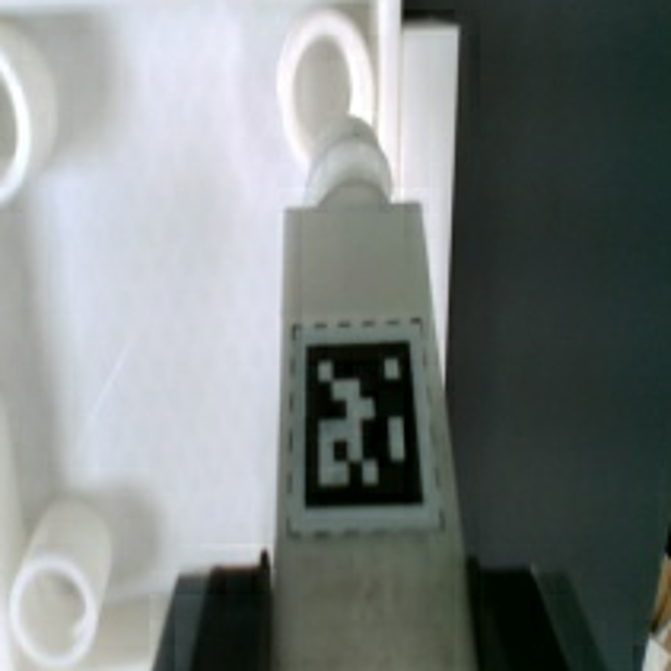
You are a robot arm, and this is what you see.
<question>Estimate how far the panel at (131, 335) lies from the spot at (465, 513) in the physical scene.
[1] 52 mm
[2] 163 mm
[3] 92 mm
[4] 289 mm</question>
<answer>2</answer>
<question>The spot at (640, 478) closer than the panel at (131, 335)?
[1] Yes
[2] No</question>
<answer>2</answer>
<question>Work out how far the spot at (596, 494) is from the camera's viewpoint.
[1] 141 mm
[2] 263 mm</question>
<answer>2</answer>
<question>camera to the spot at (472, 284) distance pls
[1] 227 mm
[2] 418 mm</question>
<answer>1</answer>
<question>I'm checking: the spot at (249, 236) further than 300 mm from the camera?
[1] Yes
[2] No</question>
<answer>2</answer>
<question>For this image, is the camera closer to the spot at (574, 65) or not, when compared with the spot at (465, 513)?
[1] No
[2] Yes</question>
<answer>2</answer>
